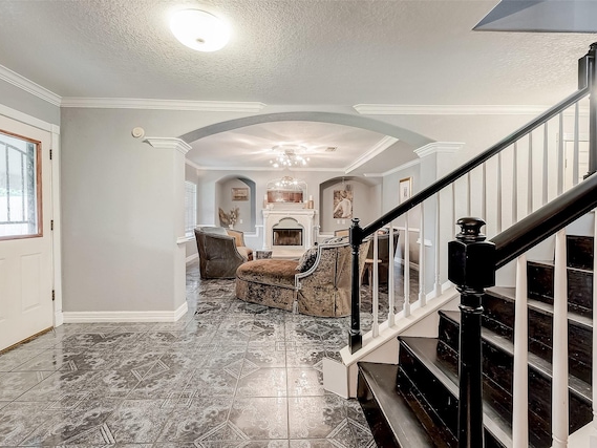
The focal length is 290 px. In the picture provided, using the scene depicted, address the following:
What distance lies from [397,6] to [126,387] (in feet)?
9.59

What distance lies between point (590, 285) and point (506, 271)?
5.52 ft

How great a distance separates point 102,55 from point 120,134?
102 cm

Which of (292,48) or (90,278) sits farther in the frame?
(90,278)

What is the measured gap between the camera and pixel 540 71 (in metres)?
2.30

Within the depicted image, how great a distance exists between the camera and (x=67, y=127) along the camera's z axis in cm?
305

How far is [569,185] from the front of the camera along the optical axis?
2.96 meters

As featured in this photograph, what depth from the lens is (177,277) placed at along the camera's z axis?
322 cm

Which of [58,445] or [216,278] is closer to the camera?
[58,445]

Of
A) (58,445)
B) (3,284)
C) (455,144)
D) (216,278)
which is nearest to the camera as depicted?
(58,445)

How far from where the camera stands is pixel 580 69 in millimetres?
1739

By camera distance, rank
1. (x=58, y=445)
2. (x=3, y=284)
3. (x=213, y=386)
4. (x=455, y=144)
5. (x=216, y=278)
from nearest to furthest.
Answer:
(x=58, y=445) → (x=213, y=386) → (x=3, y=284) → (x=455, y=144) → (x=216, y=278)

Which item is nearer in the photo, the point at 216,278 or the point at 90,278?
the point at 90,278

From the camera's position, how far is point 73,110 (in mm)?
3041

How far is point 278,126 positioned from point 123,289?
2.82 meters

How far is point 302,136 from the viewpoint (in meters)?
4.70

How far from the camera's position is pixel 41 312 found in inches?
113

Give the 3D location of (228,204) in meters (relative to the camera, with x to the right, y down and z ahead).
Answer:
(-2.05, -0.59, 8.59)

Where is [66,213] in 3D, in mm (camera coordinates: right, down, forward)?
(-2395, -109, 3081)

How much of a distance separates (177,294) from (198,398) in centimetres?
156

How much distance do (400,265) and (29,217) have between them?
606 cm

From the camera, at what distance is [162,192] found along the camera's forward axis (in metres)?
3.12

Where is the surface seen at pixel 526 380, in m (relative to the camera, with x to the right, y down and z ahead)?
(0.57, 0.39, 0.71)
